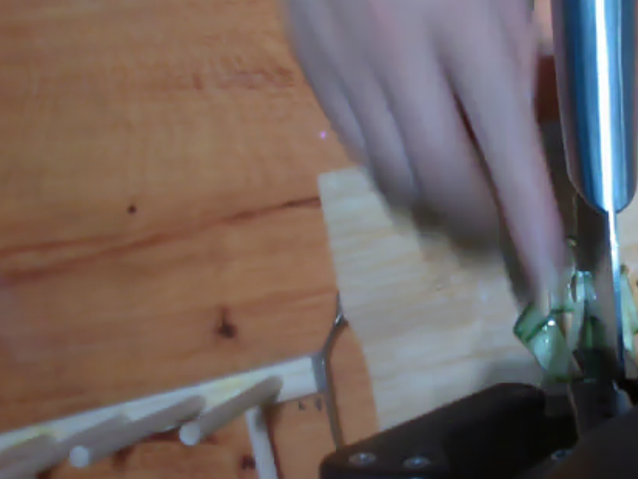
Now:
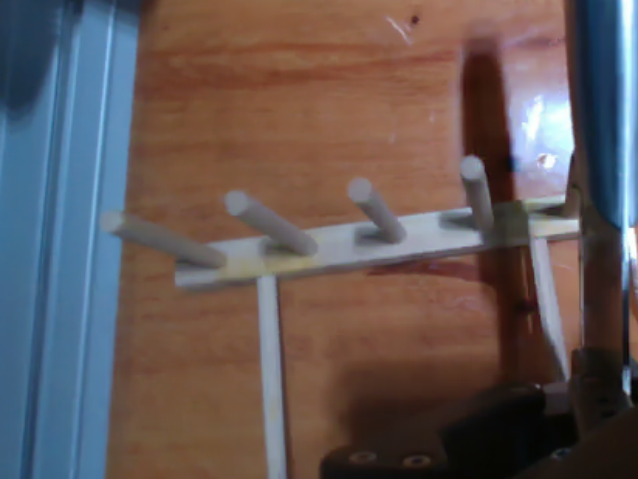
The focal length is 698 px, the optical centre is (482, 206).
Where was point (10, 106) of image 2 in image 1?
out of view
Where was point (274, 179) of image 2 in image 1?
[26, 366]
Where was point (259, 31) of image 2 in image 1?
[3, 236]
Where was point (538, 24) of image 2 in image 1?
[240, 199]
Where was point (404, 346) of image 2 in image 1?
out of view
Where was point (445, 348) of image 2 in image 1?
out of view
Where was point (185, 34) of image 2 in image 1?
out of view
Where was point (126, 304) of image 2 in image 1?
out of view
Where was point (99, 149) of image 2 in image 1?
out of view
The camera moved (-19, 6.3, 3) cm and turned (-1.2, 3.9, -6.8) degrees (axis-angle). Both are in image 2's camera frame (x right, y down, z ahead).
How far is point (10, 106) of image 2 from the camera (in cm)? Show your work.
Same point in image 1: out of view, so can't triangulate
Depth by eye ≈ 35.8 cm
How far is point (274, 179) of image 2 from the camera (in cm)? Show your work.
Same point in image 1: (26, 366)
Lens distortion: small
With the camera's turn undone = (26, 366) rotated by (1.2, -3.9, 6.8) degrees = (-59, 298)
Disparity in x = -59 - 274 = -333 px
Pixels from centre = -59 - 482 = -541 px
Depth = (focal length × move right - pixels from centre × move ahead) / disparity = (698 × (-19) - (-541) × 3) / (-333) = (-13262 - (-1623)) / (-333) = -11639 / (-333) = 35.0 cm
